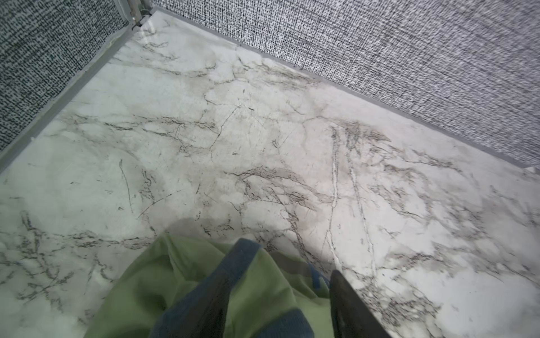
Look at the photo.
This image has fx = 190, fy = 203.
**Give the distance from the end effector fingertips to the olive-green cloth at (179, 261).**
~4.6 inches

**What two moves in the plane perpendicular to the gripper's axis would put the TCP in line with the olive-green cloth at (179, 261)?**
3.4 inches left, 2.1 inches down

